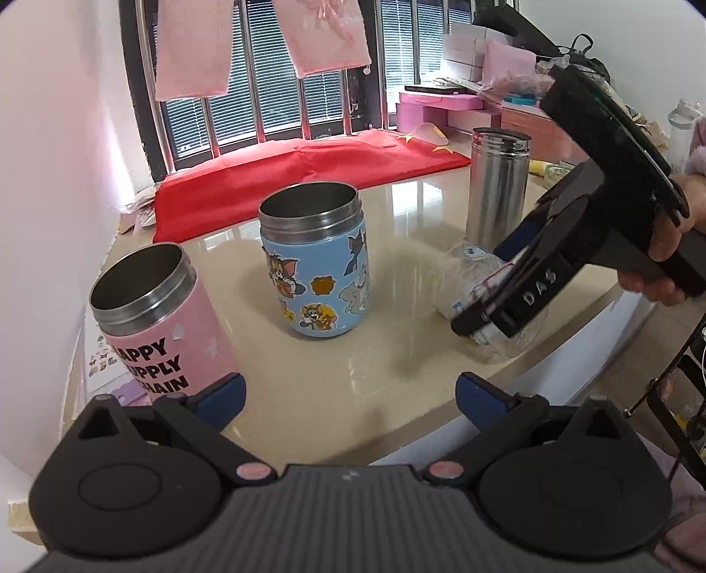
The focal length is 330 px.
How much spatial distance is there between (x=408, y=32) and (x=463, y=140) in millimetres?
469

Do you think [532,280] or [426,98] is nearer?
[532,280]

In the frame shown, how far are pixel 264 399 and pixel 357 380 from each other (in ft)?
0.24

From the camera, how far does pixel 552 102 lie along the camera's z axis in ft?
0.37

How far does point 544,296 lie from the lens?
147 mm

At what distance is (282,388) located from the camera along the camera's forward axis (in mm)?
245

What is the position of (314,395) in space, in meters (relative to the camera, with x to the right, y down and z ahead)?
(-0.028, 0.077, 0.239)

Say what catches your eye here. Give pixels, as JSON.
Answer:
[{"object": "clear cup", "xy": [468, 282]}]

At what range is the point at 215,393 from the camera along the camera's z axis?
4.38 inches

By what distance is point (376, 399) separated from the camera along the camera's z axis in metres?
0.23

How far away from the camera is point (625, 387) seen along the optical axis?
78.4 centimetres

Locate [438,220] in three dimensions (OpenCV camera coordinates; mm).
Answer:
(121, -101, 442)

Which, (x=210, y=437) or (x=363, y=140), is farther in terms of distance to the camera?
(x=363, y=140)

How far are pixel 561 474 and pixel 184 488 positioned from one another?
7.4 cm

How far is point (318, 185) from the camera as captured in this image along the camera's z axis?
0.26m

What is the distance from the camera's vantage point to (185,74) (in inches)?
21.80

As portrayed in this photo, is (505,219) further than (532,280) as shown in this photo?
Yes

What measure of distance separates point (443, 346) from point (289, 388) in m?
0.13
